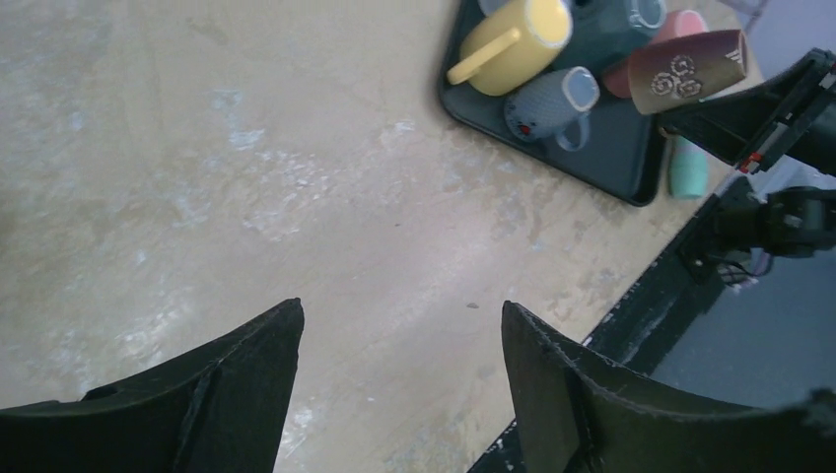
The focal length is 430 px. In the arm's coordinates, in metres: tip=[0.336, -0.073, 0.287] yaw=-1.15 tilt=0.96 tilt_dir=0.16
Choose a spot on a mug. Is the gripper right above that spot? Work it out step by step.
Mug: pixel (690, 69)
Where the gripper would land: (311, 283)
Error right in the image ≈ 0.305 m
Error up in the image ≈ 0.195 m
Image right, in the arm's axes = (cos(yaw), sin(yaw)) = (cos(-1.15), sin(-1.15)) = (0.408, -0.913)
Image up, in the arm's axes = (-sin(yaw), cos(yaw)) = (0.913, 0.408)
Move = error right * image right + error up * image up = 0.305 * (0.408, -0.913) + 0.195 * (0.913, 0.408) = (0.302, -0.199) m
Target = tip + move = (0.336, -0.073) + (0.302, -0.199) = (0.638, -0.272) m
Distance to move = sqrt(0.302^2 + (-0.199)^2) = 0.362 m
Lined up (within 0.02 m)? 0.362 >= 0.02, so no
